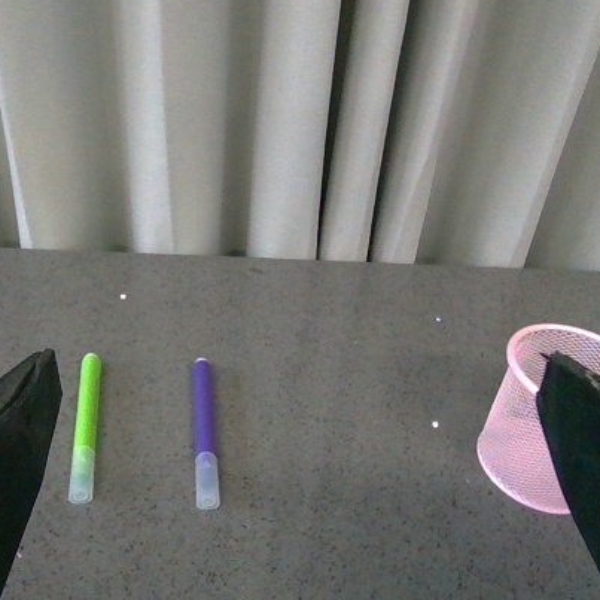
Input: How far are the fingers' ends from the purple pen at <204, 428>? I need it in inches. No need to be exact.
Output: roughly 14 in
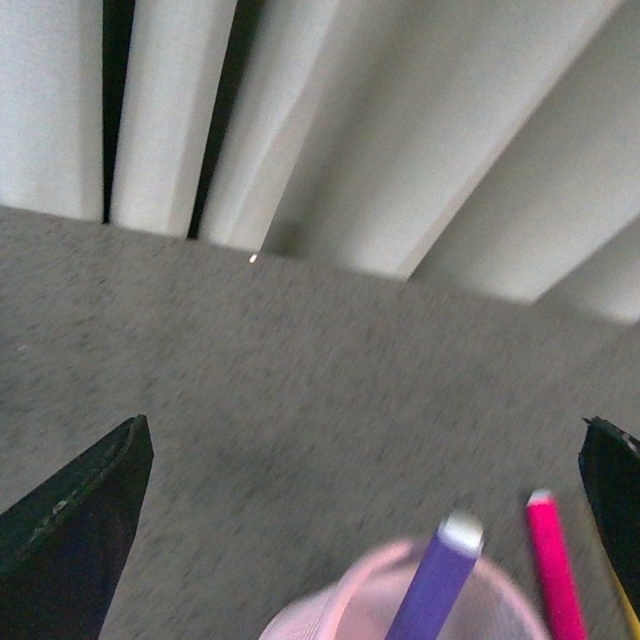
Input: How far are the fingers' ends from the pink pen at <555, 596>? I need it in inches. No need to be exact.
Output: roughly 11 in
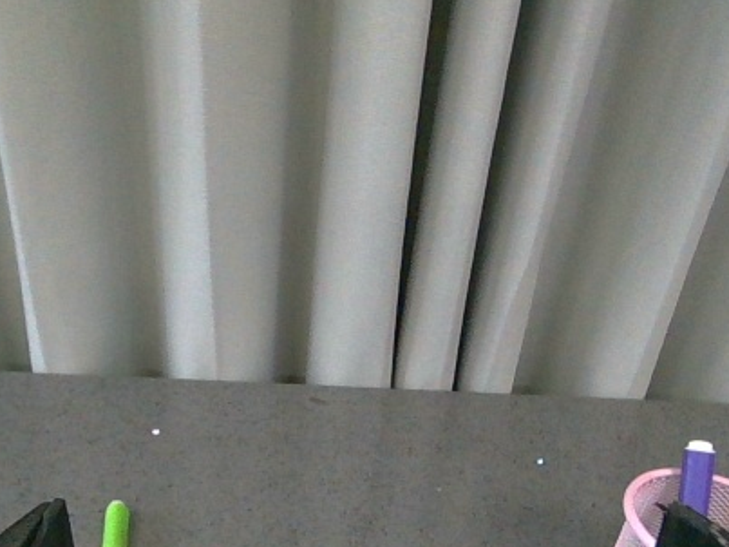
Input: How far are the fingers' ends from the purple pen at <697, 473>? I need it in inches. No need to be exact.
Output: roughly 14 in
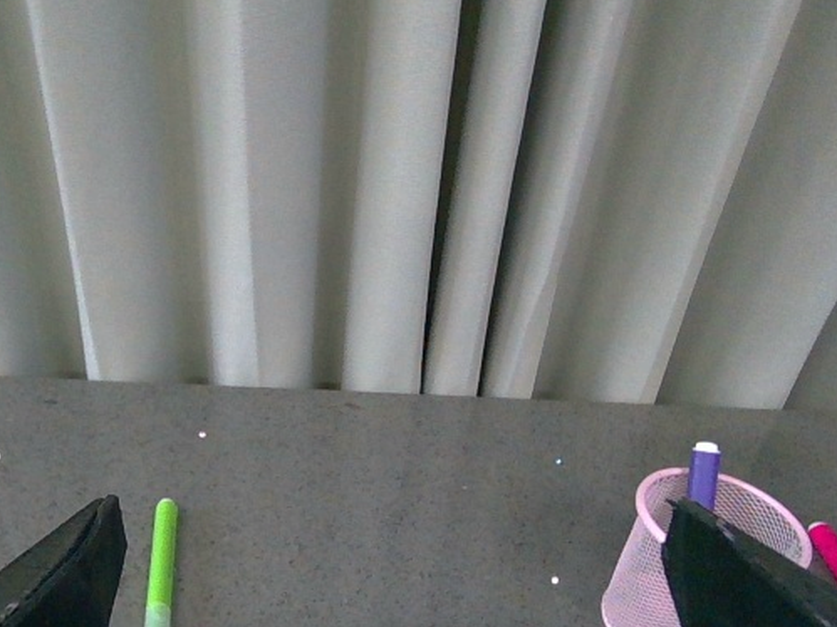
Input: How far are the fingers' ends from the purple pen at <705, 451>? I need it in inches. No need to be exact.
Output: roughly 14 in
